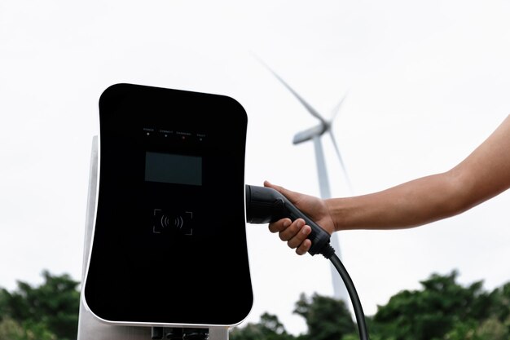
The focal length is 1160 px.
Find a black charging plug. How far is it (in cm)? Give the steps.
Pixel: (282, 209)
Endpoints: (245, 191), (334, 249)
Span in the image = √((334 - 245)² + (249 - 191)²) = 106 px
Actual span ≈ 20.2 cm
Depth = focal length × actual span / span in the image = 1160 × 20.2 / 106 = 221.1 cm
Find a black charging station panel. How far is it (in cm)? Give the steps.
Pixel: (170, 209)
Endpoints: (169, 89), (170, 322)
Span in the image = √((170 - 169)² + (322 - 89)²) = 233 px
Actual span ≈ 40.3 cm
Depth = focal length × actual span / span in the image = 1160 × 40.3 / 233 = 200.6 cm
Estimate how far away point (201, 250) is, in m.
2.00
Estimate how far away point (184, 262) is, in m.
1.98
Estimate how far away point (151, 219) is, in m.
1.99
